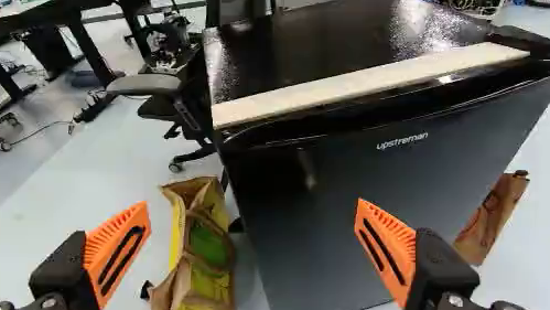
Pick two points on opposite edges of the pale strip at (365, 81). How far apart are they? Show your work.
Physical span ≈ 41.3 cm
Edges: (213, 117), (511, 48)
Apparent span = √((511 − 213)² + (117 − 48)²) = 306 px
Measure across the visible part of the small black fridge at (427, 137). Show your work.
Physical span ≈ 44.6 cm
Edges: (230, 182), (542, 112)
Apparent span = √((542 − 230)² + (182 − 112)²) = 320 px
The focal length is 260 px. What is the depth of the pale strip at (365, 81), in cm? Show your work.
Distance from the camera = focal length × physical span ÷ apparent span = 260 × 41.3 ÷ 306 = 35.1 cm
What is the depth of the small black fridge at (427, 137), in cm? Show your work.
Distance from the camera = focal length × physical span ÷ apparent span = 260 × 44.6 ÷ 320 = 36.2 cm
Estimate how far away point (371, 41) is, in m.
0.42
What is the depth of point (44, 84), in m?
2.70
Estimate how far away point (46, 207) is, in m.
1.37
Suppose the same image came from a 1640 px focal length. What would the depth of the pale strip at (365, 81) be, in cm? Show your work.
Distance from the camera = focal length × physical span ÷ apparent span = 1640 × 41.3 ÷ 306 = 221.3 cm
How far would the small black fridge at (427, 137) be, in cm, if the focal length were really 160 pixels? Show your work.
Distance from the camera = focal length × physical span ÷ apparent span = 160 × 44.6 ÷ 320 = 22.3 cm
